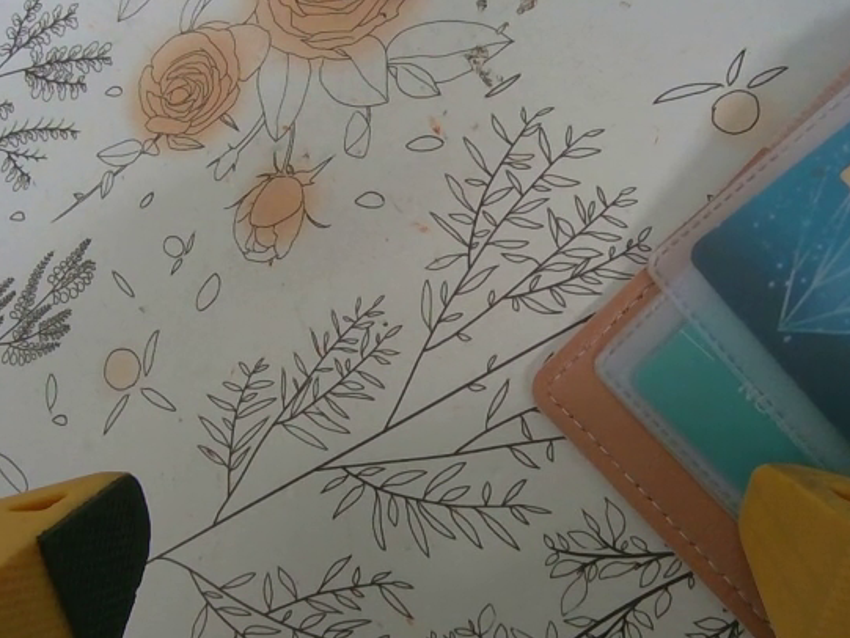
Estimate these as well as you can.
Does the teal card located at 690,382 lie on the left-hand or right-hand side of the gripper?
right

Does the dark blue credit card located at 847,256 lie on the left-hand or right-hand side of the gripper?
right

How far ahead, along the approach direction, is the dark blue credit card located at 847,256 from the gripper fingers (millimetres)? A rough figure will do.
roughly 15 mm

Looking at this wrist-camera photo, should the end effector go up or down to be pointed right at the dark blue credit card located at 847,256?
up

Tell me the up/down offset of the teal card located at 690,382 relative to the end effector's line of sight in the wrist image. I need it in millimetres. A rough figure will do.
up 11 mm

How much further along its pointing direction must the tool tip go to reach the level of the teal card located at 690,382 (millimetres)? A rough figure will do.
roughly 15 mm

